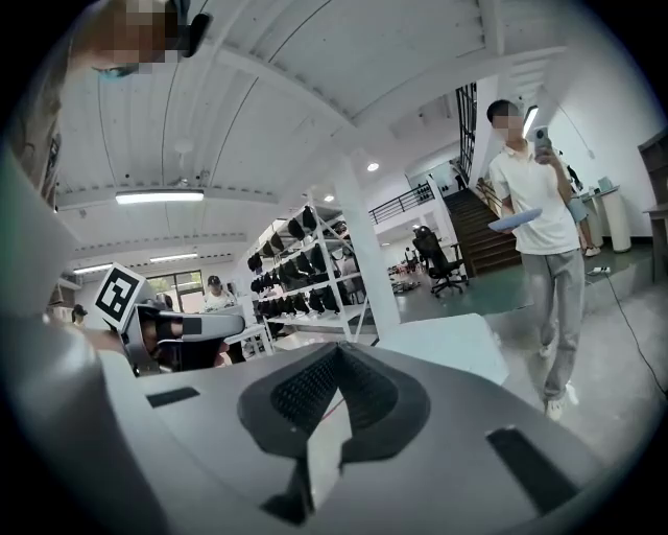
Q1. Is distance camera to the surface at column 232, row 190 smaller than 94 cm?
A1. No

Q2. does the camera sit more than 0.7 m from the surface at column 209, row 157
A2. Yes

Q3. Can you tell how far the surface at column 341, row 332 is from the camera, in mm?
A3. 2434 mm

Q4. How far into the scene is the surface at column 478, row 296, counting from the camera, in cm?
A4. 164.9 cm

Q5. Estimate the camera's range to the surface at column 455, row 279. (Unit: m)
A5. 2.693 m

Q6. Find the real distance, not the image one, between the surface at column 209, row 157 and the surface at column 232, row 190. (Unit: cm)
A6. 82.3 cm

